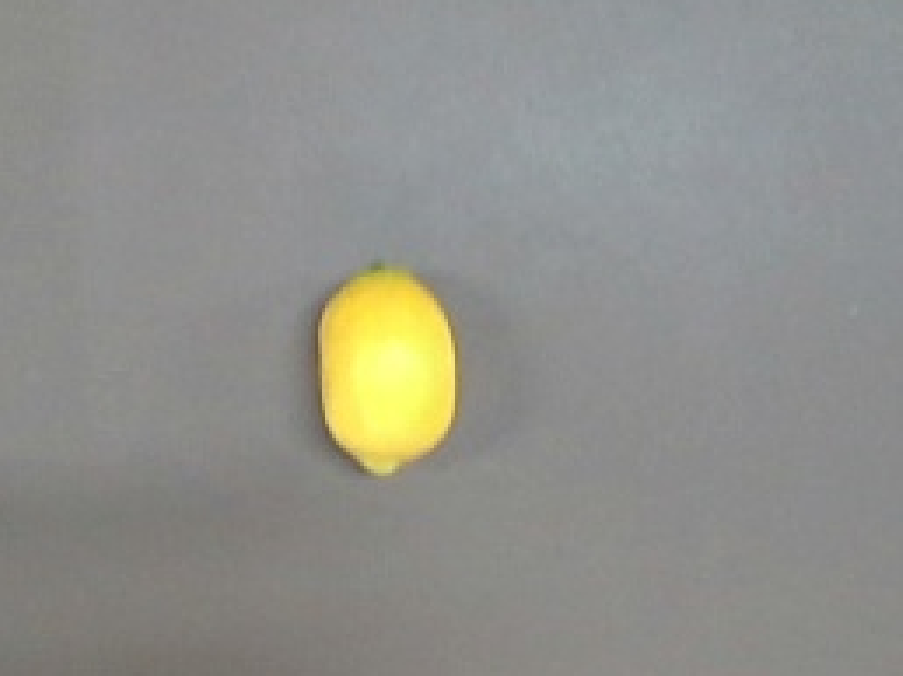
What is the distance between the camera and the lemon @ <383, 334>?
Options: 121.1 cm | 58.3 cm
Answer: 58.3 cm
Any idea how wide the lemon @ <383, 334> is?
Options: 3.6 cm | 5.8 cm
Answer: 5.8 cm
